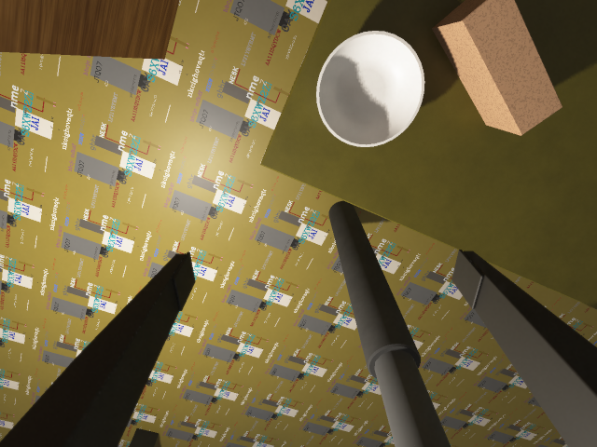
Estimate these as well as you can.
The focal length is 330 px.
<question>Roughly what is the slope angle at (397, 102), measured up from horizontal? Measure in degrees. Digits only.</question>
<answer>41</answer>
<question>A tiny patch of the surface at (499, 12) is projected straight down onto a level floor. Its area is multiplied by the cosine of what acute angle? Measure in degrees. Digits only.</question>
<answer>0</answer>
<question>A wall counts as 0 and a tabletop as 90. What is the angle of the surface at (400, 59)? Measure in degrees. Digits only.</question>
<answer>38</answer>
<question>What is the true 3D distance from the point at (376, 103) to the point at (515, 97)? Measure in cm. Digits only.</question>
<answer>14</answer>
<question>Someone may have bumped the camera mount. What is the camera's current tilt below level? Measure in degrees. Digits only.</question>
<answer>64</answer>
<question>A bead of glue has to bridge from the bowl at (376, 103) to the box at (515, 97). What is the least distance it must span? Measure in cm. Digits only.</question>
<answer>3</answer>
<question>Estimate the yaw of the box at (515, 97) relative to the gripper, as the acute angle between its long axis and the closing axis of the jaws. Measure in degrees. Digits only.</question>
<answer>51</answer>
